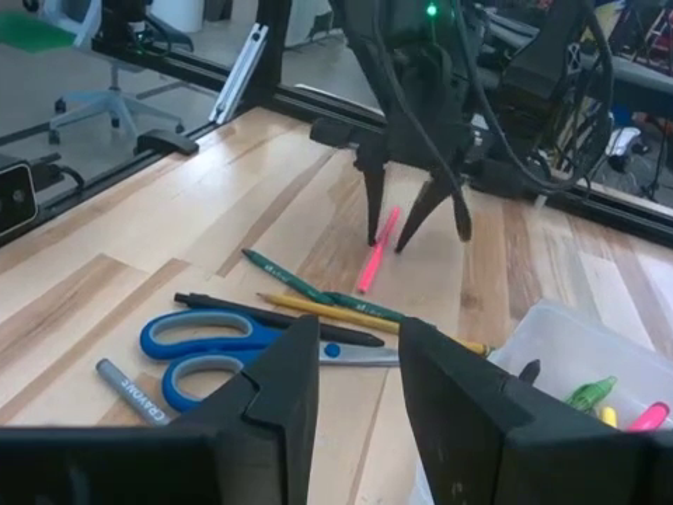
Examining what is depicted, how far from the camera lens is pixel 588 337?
34.6 cm

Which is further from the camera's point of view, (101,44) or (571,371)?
(101,44)

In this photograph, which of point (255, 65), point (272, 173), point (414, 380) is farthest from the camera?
point (255, 65)

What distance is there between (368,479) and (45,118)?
2.596 m

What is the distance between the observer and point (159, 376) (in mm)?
252

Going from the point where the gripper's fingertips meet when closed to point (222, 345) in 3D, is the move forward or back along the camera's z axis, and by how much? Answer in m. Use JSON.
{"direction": "forward", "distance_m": 0.161}

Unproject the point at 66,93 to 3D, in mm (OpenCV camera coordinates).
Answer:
(-1505, -887, 2457)

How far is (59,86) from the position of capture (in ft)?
8.421

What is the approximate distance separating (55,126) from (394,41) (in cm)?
233.0

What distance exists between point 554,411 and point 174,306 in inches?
10.79

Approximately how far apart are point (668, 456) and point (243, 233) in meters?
0.371

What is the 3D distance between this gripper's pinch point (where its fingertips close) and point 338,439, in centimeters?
16.4

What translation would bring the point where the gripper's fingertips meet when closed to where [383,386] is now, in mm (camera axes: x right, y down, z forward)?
(24, 66, 182)

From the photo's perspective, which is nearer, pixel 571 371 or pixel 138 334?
pixel 138 334

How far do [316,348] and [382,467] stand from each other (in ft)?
0.607

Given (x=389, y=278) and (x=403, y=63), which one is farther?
(x=389, y=278)

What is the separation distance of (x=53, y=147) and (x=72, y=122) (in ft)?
1.002

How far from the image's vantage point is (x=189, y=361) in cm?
25.4

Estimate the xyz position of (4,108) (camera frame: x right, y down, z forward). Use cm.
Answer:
(-166.1, -72.0, 218.8)

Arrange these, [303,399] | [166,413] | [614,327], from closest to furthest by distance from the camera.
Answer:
[303,399]
[166,413]
[614,327]

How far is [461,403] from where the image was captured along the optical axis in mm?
71

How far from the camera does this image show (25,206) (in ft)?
1.007

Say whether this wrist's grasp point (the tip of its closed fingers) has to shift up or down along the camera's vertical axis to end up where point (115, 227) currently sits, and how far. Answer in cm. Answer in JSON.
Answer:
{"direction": "up", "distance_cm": 3.8}

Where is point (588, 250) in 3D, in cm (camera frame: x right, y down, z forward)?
(29.5, -0.2, 54.4)

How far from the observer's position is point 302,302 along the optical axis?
0.332m

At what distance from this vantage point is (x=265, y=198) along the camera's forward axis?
451 mm

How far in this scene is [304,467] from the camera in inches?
3.10
